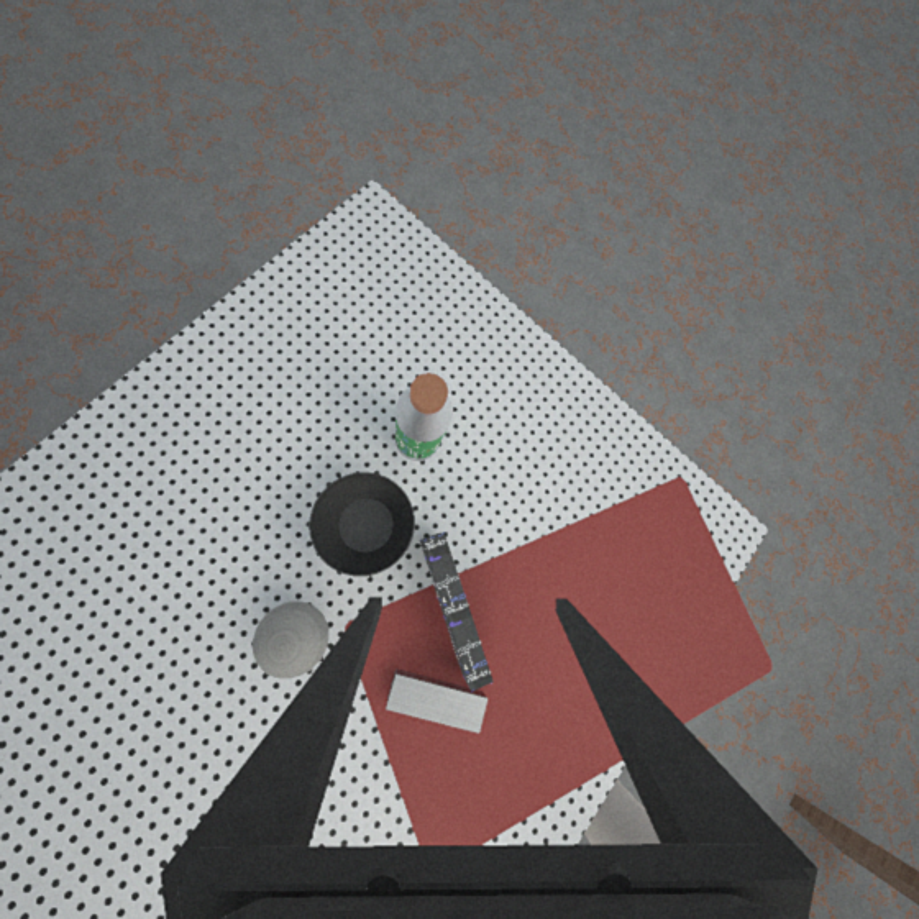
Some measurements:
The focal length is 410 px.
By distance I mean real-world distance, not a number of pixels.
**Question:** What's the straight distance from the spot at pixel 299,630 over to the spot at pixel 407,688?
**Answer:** Approx. 0.124 metres.

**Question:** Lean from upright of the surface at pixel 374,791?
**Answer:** Approx. 90°.

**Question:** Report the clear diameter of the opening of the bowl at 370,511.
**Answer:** Approx. 0.097 metres.

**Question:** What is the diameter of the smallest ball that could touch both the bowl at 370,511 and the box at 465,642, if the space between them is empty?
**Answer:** Approx. 0.009 metres.

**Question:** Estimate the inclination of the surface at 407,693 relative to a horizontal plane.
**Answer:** Approx. 0°.

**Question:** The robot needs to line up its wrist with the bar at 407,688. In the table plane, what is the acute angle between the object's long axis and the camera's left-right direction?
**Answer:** Approx. 16°.

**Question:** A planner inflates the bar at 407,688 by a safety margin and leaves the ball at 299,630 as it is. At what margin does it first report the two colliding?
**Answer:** Approx. 0.073 metres.

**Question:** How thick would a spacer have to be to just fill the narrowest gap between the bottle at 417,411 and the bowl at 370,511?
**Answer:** Approx. 0.036 metres.

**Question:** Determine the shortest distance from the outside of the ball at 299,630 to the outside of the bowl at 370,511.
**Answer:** Approx. 0.042 metres.

